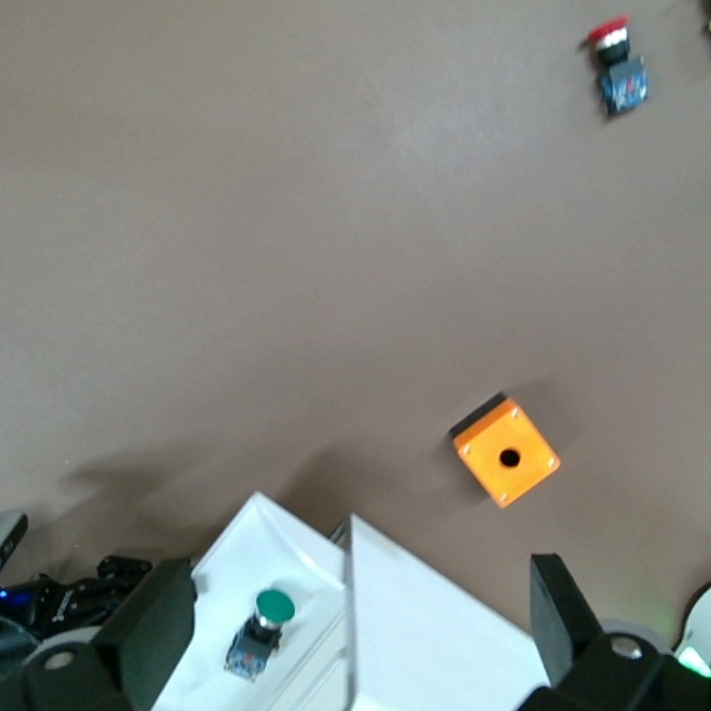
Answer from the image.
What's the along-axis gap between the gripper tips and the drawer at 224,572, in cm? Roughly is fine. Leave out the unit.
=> 35
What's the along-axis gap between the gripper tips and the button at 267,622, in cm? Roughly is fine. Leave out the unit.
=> 35
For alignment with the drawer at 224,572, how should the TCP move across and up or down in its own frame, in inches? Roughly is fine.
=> left by 6 / down by 7
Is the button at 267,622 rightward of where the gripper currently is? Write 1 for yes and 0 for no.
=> 0
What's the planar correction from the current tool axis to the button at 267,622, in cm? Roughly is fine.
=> left by 11 / down by 23
